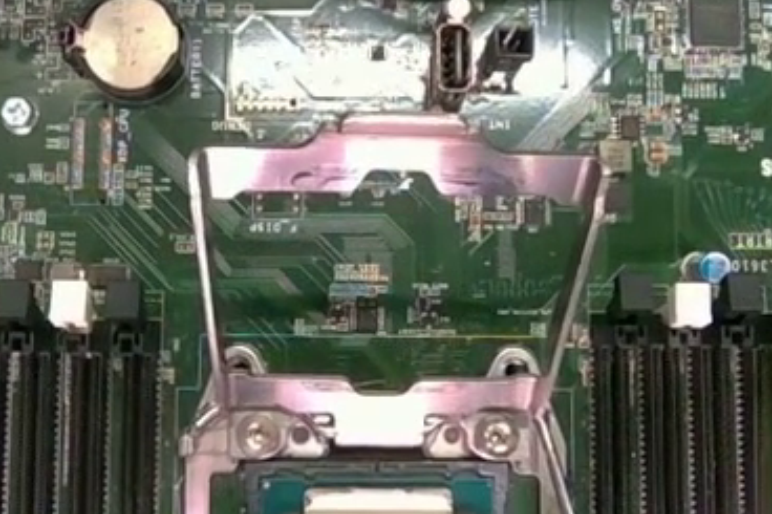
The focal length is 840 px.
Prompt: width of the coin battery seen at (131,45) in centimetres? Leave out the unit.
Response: 2.2

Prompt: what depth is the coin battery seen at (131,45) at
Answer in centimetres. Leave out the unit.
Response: 16.8

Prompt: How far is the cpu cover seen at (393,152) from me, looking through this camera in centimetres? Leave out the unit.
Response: 17.1

